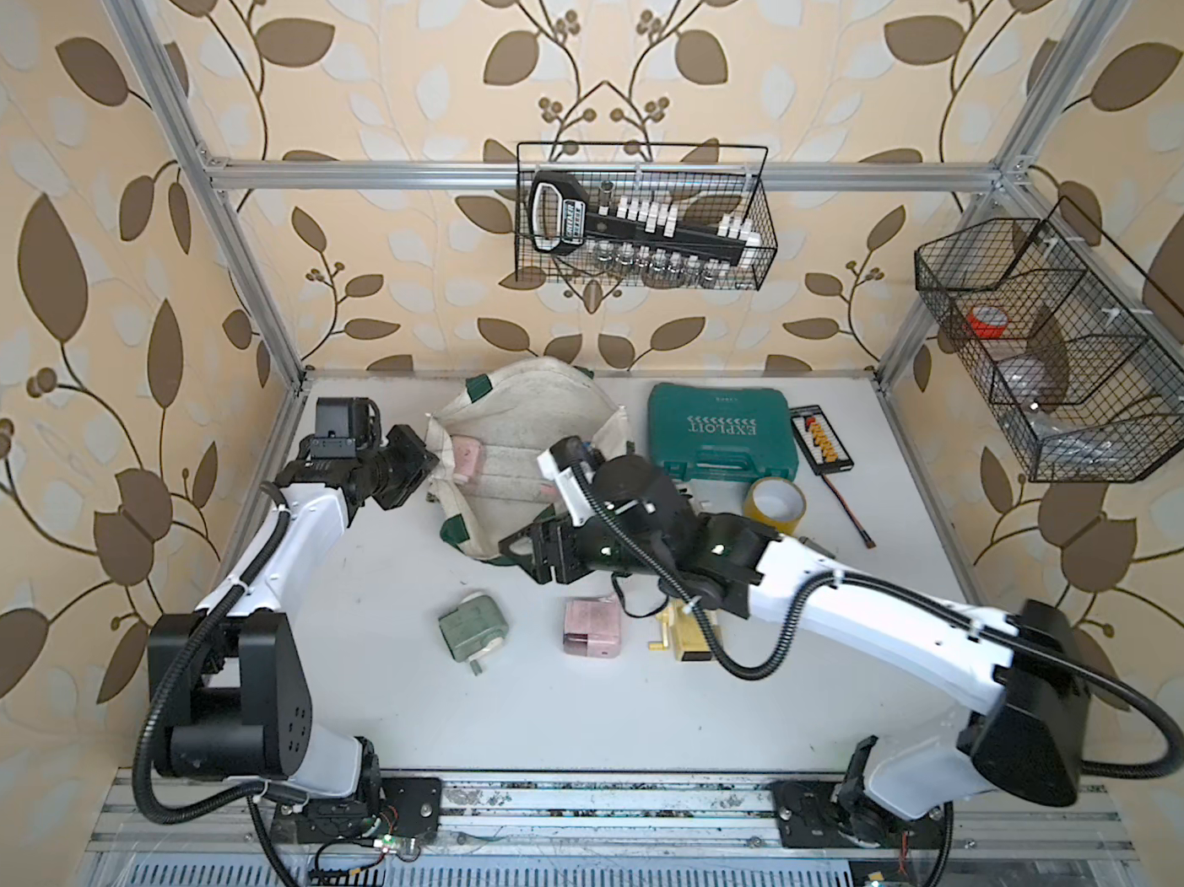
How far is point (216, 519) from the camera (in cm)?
97.5
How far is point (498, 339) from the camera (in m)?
1.196
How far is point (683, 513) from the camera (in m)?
0.565
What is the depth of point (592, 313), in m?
1.146
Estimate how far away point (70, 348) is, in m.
0.698
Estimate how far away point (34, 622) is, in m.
0.667
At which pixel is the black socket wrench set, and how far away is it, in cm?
(615, 234), 86.7 cm
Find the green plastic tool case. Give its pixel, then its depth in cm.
(703, 433), 106.7 cm
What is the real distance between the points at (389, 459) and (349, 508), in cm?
14.4
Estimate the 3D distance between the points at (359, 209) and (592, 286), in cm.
40.5
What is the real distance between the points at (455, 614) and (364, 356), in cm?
60.0
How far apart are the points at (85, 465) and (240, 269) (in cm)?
44.2
